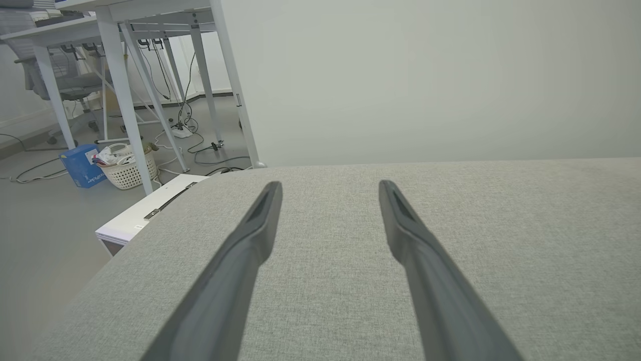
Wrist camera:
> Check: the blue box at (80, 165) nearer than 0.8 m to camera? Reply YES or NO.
NO
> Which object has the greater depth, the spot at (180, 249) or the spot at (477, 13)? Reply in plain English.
The spot at (477, 13) is further.
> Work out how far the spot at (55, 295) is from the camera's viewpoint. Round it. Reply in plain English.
It's 0.73 m away.
